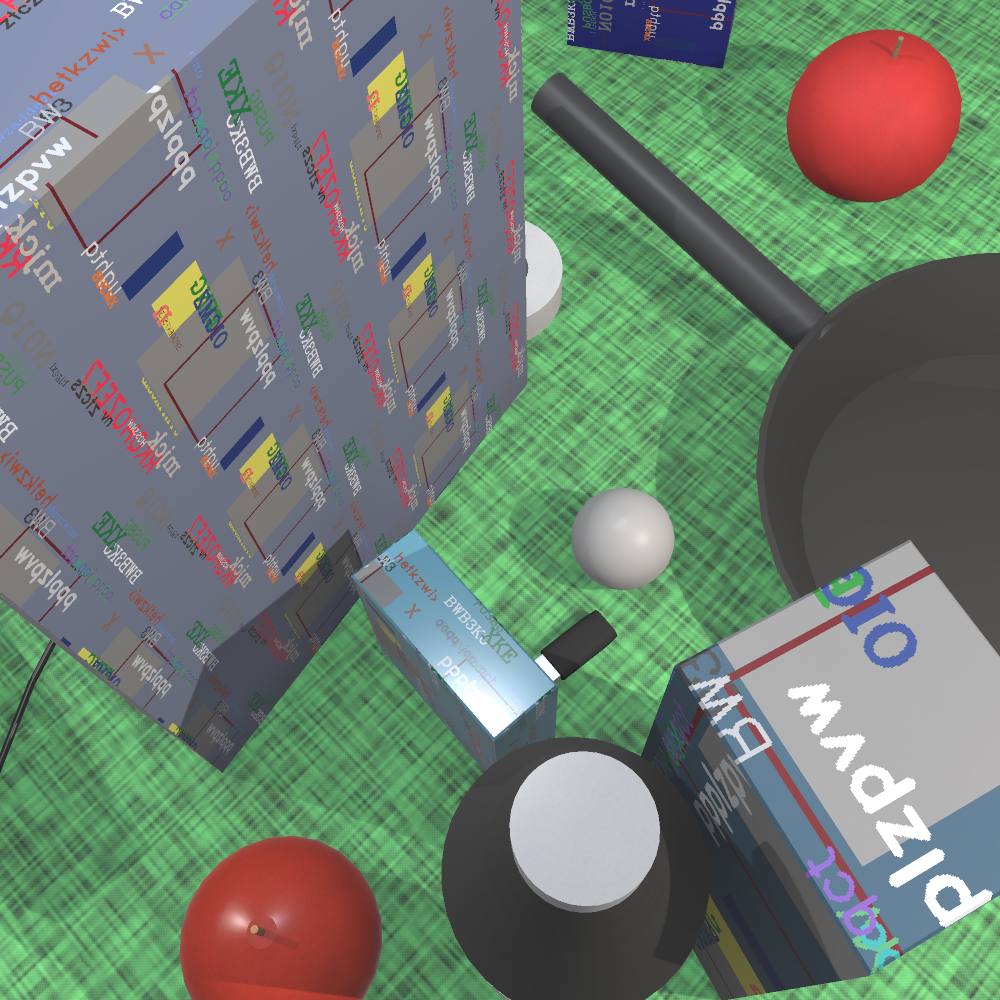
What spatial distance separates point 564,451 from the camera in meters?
0.50

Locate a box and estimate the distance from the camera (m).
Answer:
(456,652), 0.368 m

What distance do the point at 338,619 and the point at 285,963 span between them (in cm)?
14.9

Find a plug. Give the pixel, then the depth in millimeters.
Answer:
[576,646], 446 millimeters

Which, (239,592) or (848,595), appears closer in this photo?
(848,595)

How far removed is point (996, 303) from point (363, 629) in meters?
0.32

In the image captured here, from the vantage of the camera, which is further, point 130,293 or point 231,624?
point 231,624

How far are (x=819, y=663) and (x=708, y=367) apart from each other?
287 millimetres

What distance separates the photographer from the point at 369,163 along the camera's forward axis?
0.975 ft

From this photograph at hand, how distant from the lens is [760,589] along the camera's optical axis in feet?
1.52

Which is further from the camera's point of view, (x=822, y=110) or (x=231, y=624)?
(x=822, y=110)

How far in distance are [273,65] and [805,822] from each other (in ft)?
0.67

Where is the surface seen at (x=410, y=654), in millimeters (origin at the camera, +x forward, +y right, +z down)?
(387, -32, 55)

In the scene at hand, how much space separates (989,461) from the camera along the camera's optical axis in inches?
19.01

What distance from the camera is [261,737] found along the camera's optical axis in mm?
442

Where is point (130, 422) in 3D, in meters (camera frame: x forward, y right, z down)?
(0.265, -0.091, -0.019)

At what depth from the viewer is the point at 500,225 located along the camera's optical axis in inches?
15.46

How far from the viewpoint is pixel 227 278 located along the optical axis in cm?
26.9

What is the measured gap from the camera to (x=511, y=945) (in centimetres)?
24.9
